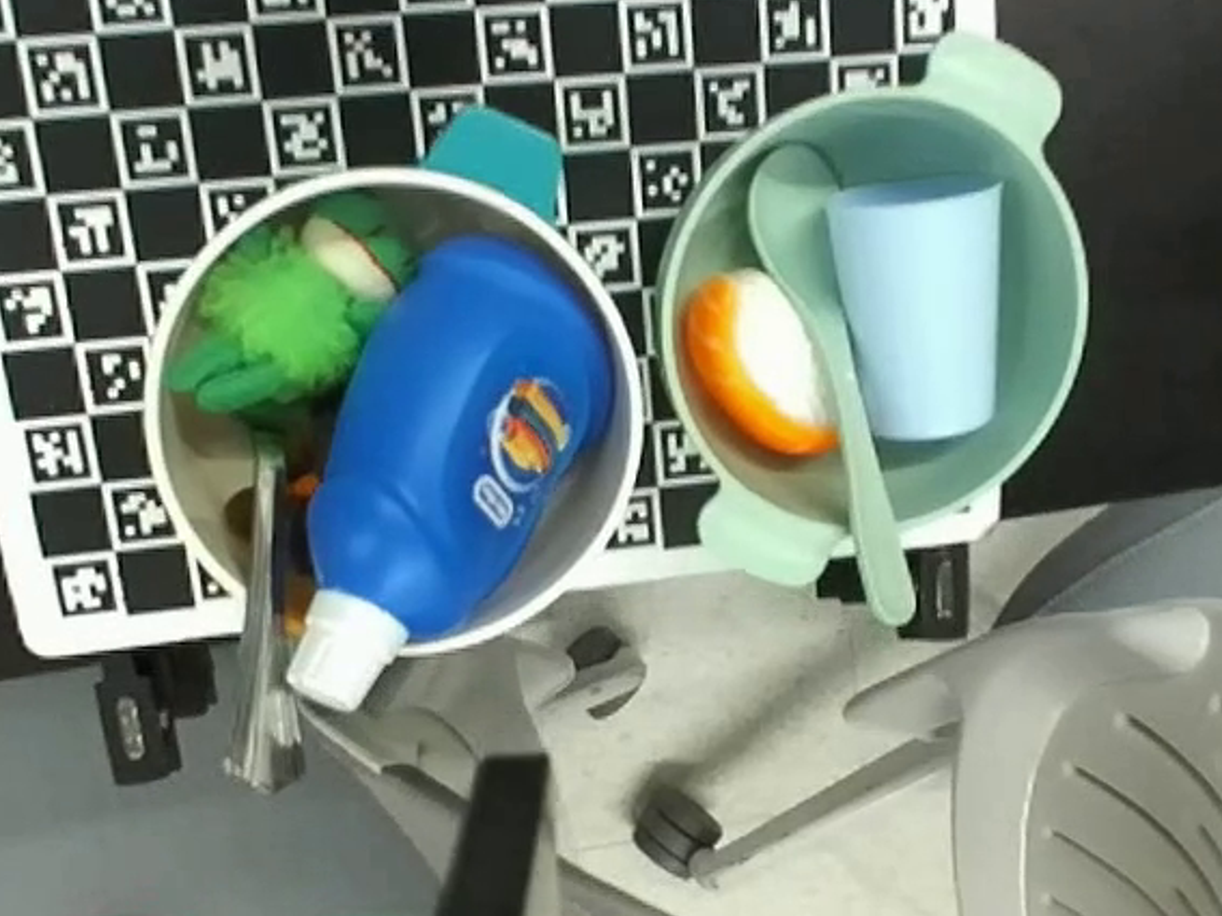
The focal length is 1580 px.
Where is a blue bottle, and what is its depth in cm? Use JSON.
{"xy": [477, 406], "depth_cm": 45.3}
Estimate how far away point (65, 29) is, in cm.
47.9
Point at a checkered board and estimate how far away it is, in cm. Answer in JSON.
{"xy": [169, 57], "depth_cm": 48.6}
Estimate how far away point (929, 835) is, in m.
1.429
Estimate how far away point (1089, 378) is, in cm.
62.2
